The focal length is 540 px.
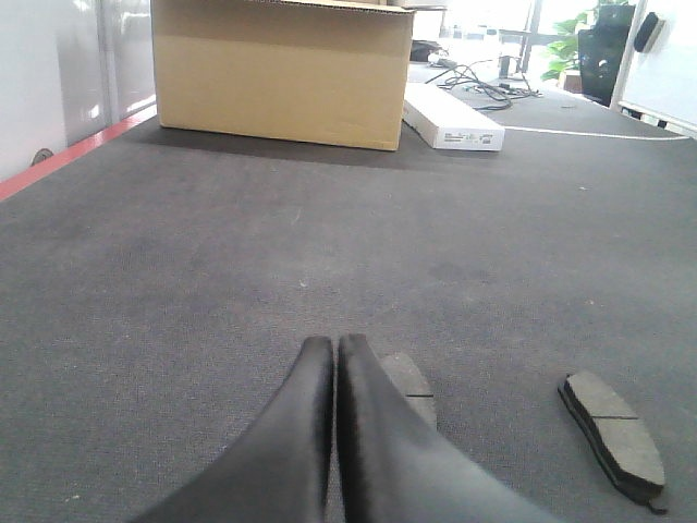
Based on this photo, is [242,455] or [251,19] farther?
[251,19]

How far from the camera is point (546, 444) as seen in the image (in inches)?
13.59

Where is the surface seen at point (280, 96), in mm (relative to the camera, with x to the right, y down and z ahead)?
(-98, -259, 985)

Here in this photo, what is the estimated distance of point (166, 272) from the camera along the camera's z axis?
0.514m

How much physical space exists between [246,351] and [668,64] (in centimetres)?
164.1

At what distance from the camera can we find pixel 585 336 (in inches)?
18.38

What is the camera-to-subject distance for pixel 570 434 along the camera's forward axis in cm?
35.4

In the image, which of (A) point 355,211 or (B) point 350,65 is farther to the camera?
(B) point 350,65

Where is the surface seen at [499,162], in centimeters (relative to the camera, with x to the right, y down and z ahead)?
(30.8, -13.9, 100.1)

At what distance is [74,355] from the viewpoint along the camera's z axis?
39.1 cm

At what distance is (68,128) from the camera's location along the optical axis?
92.0cm

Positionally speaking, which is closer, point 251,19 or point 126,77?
point 251,19

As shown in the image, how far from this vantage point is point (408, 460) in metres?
0.075

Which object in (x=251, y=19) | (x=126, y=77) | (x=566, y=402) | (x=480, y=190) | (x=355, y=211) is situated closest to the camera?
(x=566, y=402)

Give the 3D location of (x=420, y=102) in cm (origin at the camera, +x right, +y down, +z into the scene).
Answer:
(20.3, -31.4, 125.4)

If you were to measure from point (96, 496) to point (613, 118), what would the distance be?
1663 mm

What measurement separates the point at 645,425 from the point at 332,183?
0.535 m

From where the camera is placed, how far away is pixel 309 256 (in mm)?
571

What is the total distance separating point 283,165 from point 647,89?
1325mm

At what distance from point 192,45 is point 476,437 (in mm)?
845

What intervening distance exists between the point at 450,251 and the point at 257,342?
0.279m

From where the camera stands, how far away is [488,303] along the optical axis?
1.659ft

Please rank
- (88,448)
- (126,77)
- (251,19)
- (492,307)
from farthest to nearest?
1. (126,77)
2. (251,19)
3. (492,307)
4. (88,448)
